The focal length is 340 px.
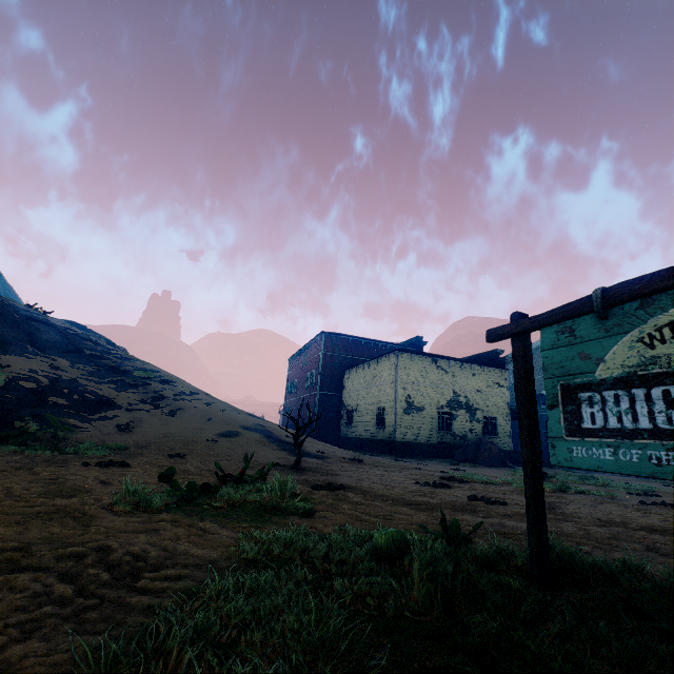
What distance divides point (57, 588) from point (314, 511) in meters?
3.11

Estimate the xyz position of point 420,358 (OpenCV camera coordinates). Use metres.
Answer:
(6.06, 1.56, 24.39)

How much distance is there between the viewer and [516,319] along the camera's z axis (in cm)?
326

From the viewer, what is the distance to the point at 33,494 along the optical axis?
4266 millimetres

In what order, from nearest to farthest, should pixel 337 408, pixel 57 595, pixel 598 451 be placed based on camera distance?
pixel 57 595
pixel 598 451
pixel 337 408

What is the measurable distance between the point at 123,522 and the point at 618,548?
5556 mm

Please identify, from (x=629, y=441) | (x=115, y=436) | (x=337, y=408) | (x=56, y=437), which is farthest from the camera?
(x=337, y=408)

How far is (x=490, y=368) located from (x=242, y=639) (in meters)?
27.7

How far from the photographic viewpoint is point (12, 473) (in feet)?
18.3

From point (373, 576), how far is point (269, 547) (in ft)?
3.55

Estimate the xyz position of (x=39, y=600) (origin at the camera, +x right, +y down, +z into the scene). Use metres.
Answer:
(-1.65, 1.47, 1.87)

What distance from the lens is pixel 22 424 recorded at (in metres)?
10.2

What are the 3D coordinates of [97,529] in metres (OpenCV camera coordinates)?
(-2.21, 1.77, 3.11)

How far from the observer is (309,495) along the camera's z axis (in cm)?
569

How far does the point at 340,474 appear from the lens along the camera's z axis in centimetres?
919

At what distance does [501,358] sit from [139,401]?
995 inches

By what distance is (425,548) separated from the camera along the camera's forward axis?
3156mm

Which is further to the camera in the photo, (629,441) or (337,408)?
(337,408)

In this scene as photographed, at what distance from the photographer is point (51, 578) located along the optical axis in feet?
7.07

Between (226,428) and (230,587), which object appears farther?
(226,428)

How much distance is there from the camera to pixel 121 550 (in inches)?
103

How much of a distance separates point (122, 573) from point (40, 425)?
11.4 meters
